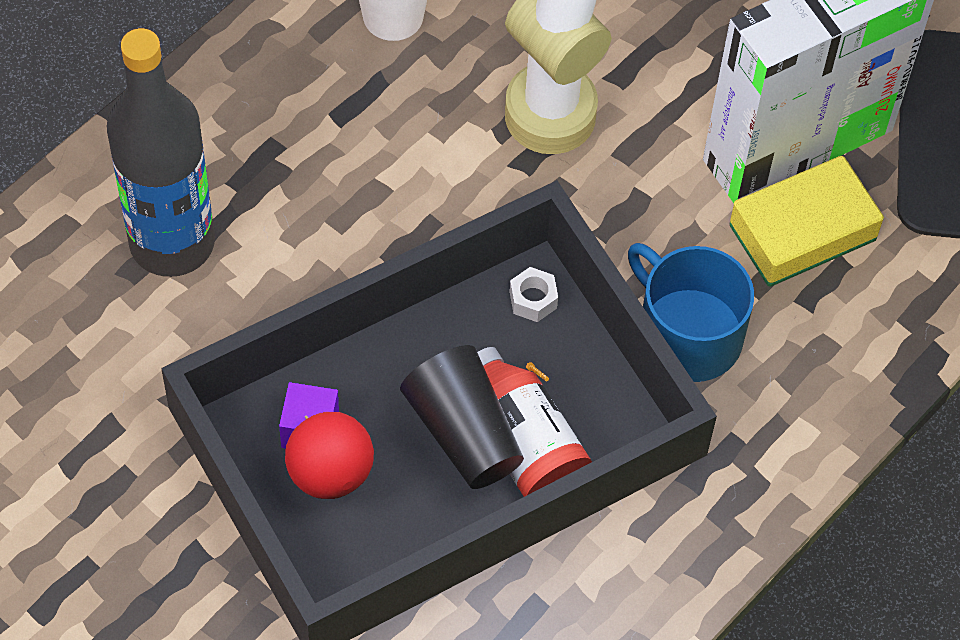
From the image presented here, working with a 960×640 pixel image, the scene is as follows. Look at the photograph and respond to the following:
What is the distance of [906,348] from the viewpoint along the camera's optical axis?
218.0 cm

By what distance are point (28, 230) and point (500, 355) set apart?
434 mm

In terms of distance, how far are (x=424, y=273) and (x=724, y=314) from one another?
26.7cm

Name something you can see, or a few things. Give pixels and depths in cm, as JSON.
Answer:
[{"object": "nut", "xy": [537, 282], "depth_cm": 218.6}, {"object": "bottle", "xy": [159, 165], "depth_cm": 203.5}]

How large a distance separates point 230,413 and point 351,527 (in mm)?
148

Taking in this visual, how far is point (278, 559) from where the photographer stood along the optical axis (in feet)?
6.526

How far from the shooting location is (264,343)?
2.097 m

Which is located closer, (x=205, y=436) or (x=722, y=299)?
(x=205, y=436)

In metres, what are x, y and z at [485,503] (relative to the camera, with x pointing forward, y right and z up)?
(2.096, 0.005, -0.154)

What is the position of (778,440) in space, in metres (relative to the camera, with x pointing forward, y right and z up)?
(2.135, 0.255, -0.103)

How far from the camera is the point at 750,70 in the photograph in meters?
2.083

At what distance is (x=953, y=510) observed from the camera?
290.2 cm

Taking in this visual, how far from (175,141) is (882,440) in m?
0.650

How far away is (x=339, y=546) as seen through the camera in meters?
2.074

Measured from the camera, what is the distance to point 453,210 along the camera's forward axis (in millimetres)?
2235

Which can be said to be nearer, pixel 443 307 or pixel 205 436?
pixel 205 436

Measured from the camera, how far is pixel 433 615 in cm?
205.0

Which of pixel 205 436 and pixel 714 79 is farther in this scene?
pixel 714 79
